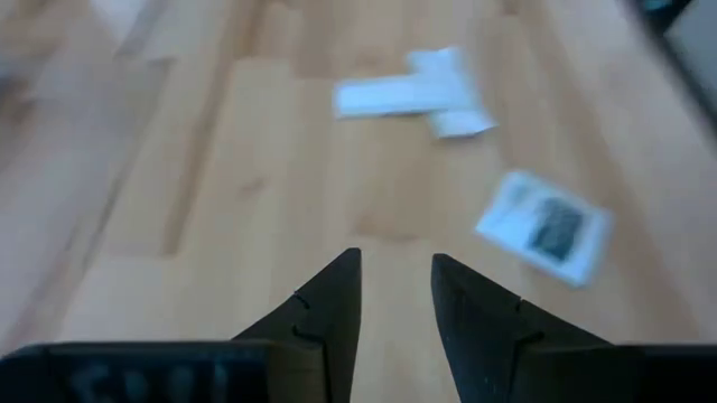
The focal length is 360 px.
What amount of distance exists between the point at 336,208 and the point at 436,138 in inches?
3.11

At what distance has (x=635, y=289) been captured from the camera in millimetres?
177

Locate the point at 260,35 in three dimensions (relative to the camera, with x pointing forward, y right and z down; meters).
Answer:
(0.278, -0.078, -0.131)

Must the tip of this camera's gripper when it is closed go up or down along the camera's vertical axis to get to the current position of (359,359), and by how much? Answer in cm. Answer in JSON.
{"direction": "down", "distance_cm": 4.9}

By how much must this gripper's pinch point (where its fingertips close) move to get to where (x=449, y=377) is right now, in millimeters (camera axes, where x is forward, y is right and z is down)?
(47, 28, 56)

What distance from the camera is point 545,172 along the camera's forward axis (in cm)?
21.3

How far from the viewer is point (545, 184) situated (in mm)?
208

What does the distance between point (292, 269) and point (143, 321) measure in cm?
7.2

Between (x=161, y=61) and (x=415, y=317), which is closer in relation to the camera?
(x=415, y=317)

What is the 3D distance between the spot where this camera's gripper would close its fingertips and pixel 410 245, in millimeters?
80

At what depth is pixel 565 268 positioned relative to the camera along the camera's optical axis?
7.16 inches

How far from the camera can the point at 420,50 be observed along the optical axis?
269 mm

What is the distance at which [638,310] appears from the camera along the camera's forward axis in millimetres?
172

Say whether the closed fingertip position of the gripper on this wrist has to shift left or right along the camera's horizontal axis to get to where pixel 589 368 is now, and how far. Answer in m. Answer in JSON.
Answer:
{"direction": "right", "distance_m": 0.018}

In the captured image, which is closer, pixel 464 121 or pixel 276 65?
pixel 464 121

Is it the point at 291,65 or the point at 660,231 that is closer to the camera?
the point at 660,231

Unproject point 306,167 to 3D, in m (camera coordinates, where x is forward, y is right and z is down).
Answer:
(0.213, -0.032, -0.022)

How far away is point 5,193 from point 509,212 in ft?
0.924

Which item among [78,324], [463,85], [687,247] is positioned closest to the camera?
[78,324]

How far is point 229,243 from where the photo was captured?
7.40 inches

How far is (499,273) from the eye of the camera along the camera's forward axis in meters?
0.181

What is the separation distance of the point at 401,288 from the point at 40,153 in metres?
0.228

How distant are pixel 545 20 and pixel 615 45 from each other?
0.056m

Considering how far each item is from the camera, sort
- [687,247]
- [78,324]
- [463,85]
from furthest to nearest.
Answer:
[463,85] > [687,247] > [78,324]

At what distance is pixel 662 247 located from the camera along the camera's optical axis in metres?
0.189

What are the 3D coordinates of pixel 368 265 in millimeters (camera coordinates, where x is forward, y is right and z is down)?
(183, 3, 31)

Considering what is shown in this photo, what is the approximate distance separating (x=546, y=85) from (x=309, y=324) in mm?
255
